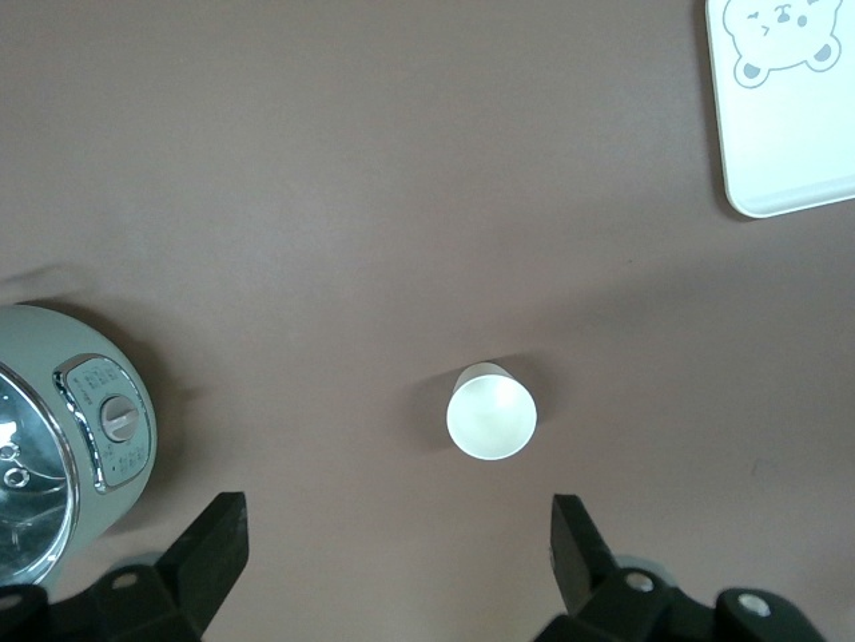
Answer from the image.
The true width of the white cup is 8 centimeters.
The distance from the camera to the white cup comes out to 44 centimeters.
